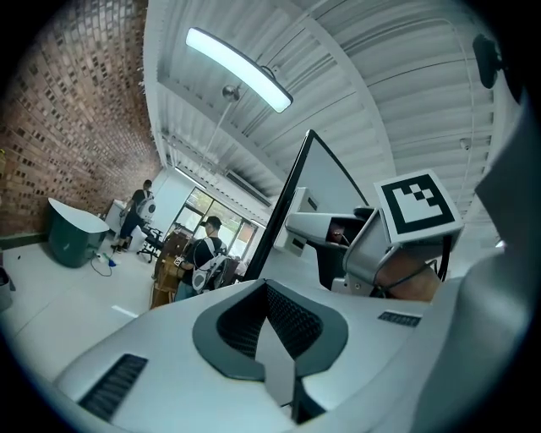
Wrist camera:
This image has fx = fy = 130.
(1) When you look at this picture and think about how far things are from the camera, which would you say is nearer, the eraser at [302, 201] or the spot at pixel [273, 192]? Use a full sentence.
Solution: Between the spot at pixel [273, 192] and the eraser at [302, 201], the nearer to the camera turns out to be the eraser at [302, 201].
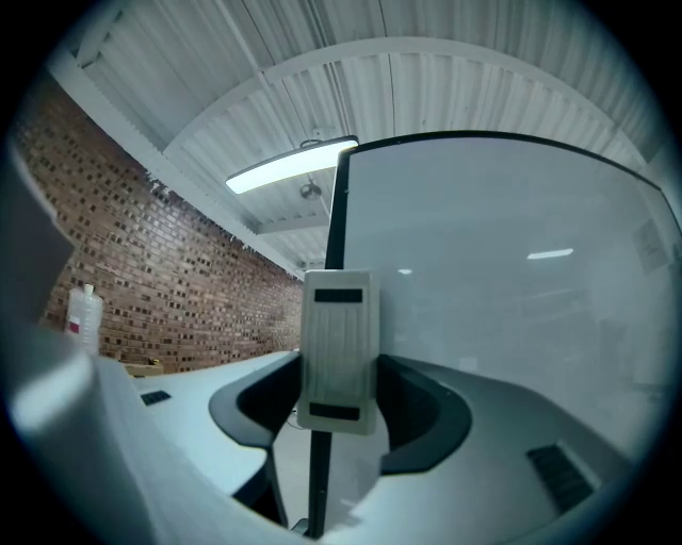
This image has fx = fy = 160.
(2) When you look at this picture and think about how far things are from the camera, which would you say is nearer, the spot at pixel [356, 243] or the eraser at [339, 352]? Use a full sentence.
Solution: Between the eraser at [339, 352] and the spot at pixel [356, 243], the nearer to the camera turns out to be the eraser at [339, 352].
